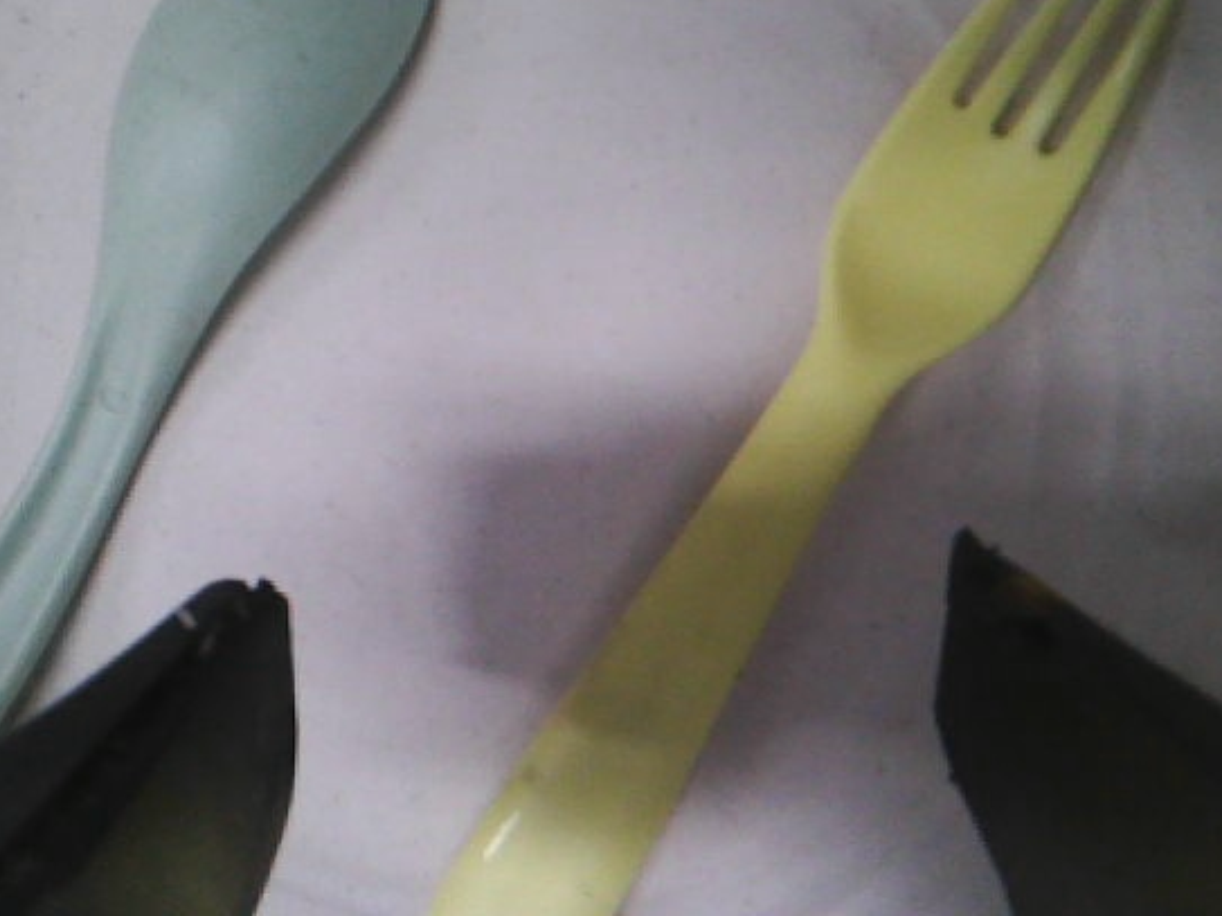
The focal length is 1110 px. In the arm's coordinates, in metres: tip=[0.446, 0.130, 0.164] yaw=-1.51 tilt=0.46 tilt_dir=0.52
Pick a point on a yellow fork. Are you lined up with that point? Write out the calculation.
Yellow fork: at (957, 205)
Spot straight below the gripper: (665, 601)
Offset right in the picture ≈ 0.038 m
Offset up in the picture ≈ 0.050 m
Picture right, in the arm's axes = (cos(yaw), sin(yaw)) = (cos(-1.51), sin(-1.51)) = (0.061, -0.998)
Picture up, in the arm's axes = (-sin(yaw), cos(yaw)) = (0.998, 0.061)
Move = offset right · picture right + offset up · picture up = 0.038 · (0.061, -0.998) + 0.050 · (0.998, 0.061) = (0.052, -0.035) m
Target = tip + move = (0.446, 0.130) + (0.052, -0.035) = (0.498, 0.095) m
Distance to move = √(0.052² + (-0.035)²) = 0.063 m
Lined up (within 0.02 m)? 0.063 ≥ 0.02, so no
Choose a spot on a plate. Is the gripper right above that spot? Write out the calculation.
Plate: at (451, 421)
Spot straight below the gripper: (665, 601)
Offset right in the picture ≈ -0.032 m
Offset up in the picture ≈ 0.024 m
Picture right, in the arm's axes = (cos(yaw), sin(yaw)) = (cos(-1.51), sin(-1.51)) = (0.061, -0.998)
Picture up, in the arm's axes = (-sin(yaw), cos(yaw)) = (0.998, 0.061)
Move = offset right · picture right + offset up · picture up = -0.032 · (0.061, -0.998) + 0.024 · (0.998, 0.061) = (0.022, 0.033) m
Target = tip + move = (0.446, 0.130) + (0.022, 0.033) = (0.468, 0.163) m
Distance to move = √(0.022² + 0.033²) = 0.040 m
Lined up (within 0.02 m)? 0.040 ≥ 0.02, so no
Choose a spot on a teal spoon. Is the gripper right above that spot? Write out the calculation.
Teal spoon: at (286, 28)
Spot straight below the gripper: (665, 601)
Offset right in the picture ≈ -0.046 m
Offset up in the picture ≈ 0.077 m
Picture right, in the arm's axes = (cos(yaw), sin(yaw)) = (cos(-1.51), sin(-1.51)) = (0.061, -0.998)
Picture up, in the arm's axes = (-sin(yaw), cos(yaw)) = (0.998, 0.061)
Move = offset right · picture right + offset up · picture up = -0.046 · (0.061, -0.998) + 0.077 · (0.998, 0.061) = (0.074, 0.051) m
Target = tip + move = (0.446, 0.130) + (0.074, 0.051) = (0.520, 0.181) m
Distance to move = √(0.074² + 0.051²) = 0.090 m
Lined up (within 0.02 m)? 0.090 ≥ 0.02, so no
